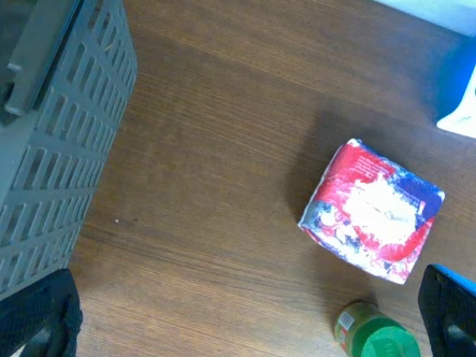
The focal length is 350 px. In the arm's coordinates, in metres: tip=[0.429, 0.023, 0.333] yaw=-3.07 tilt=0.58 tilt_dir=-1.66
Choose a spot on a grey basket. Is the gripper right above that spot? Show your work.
Grey basket: at (29, 183)
Spot straight below the gripper: (223, 222)
Gap right in the image ~ -0.121 m
Gap up in the image ~ 0.035 m
Image right, in the arm's axes = (cos(yaw), sin(yaw)) = (cos(-3.07), sin(-3.07)) = (-0.997, -0.072)
Image up, in the arm's axes = (-sin(yaw), cos(yaw)) = (0.072, -0.997)
Move = gap right * image right + gap up * image up = -0.121 * (-0.997, -0.072) + 0.035 * (0.072, -0.997) = (0.123, -0.026) m
Target = tip + move = (0.429, 0.023) + (0.123, -0.026) = (0.552, -0.003) m
Length of the move = sqrt(0.123**2 + (-0.026)**2) = 0.126 m
Lined up (within 0.02 m)? 0.126 >= 0.02, so no
